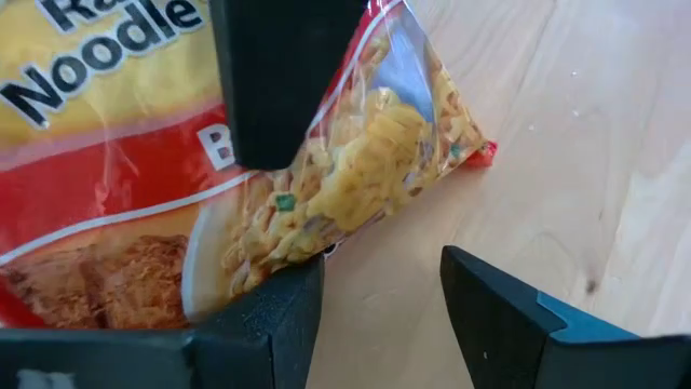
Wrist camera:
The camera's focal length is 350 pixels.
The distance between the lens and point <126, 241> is 3in.
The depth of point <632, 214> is 5in.
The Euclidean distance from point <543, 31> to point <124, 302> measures 7in.
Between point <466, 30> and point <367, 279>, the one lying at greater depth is point <466, 30>.
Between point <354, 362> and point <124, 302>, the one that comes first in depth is point <124, 302>.
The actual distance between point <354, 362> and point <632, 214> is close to 4in.
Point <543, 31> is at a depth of 6in.
